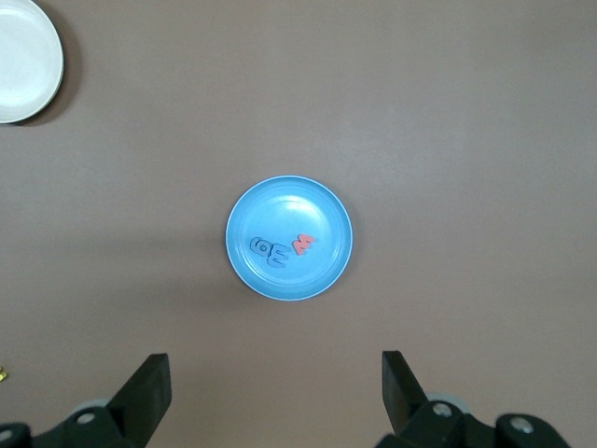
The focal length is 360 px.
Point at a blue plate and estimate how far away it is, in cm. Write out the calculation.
Position in the image: (290, 200)
Endpoints: (225, 238), (353, 238)
Size in the image = 353 - 225 = 128 px
Actual size ≈ 20.0 cm
Distance = focal length × actual size / size in the image = 360 × 20.0 / 128 = 56.2 cm
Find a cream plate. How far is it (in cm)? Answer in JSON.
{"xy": [19, 56], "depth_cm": 56.1}
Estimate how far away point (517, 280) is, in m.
0.59
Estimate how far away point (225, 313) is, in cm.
59.9
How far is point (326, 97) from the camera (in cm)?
56.7
